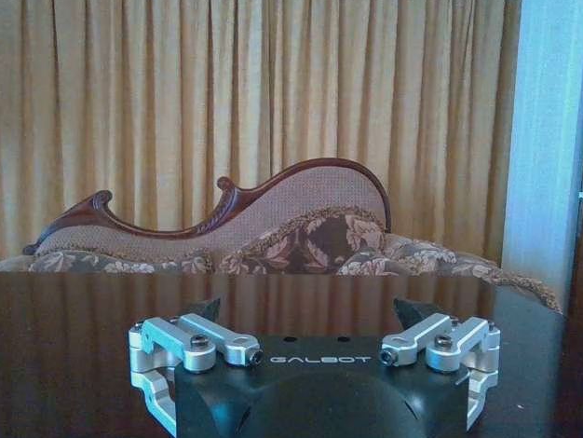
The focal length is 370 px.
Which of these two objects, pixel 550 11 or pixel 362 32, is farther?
pixel 362 32

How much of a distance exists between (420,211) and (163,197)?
64.31 inches

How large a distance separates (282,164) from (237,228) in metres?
0.705

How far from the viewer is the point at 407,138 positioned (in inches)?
91.68

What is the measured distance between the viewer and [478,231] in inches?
95.83

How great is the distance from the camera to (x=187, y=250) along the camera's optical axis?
5.373ft

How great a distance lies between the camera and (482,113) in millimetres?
2370

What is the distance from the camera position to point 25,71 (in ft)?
6.750

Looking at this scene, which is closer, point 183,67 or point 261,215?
point 261,215

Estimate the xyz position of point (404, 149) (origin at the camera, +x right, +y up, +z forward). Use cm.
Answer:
(72.5, 44.4, 233.5)

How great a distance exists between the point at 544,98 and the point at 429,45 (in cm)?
83.8

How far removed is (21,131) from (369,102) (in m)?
2.078

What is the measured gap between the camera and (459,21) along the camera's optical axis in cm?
230.4

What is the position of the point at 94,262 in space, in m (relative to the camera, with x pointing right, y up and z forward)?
(-0.783, -0.173, 1.440)

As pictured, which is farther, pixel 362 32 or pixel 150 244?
pixel 362 32

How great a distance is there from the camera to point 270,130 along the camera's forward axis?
2.236 meters

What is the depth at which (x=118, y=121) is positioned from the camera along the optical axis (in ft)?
6.984

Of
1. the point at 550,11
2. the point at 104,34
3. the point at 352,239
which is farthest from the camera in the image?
the point at 104,34

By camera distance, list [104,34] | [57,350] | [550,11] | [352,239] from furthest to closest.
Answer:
[104,34] → [550,11] → [352,239] → [57,350]

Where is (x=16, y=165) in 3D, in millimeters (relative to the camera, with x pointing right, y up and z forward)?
(-1604, 313, 2105)

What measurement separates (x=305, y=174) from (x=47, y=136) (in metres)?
1.558

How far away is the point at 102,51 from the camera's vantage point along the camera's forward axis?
2089 millimetres

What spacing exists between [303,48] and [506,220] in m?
1.543
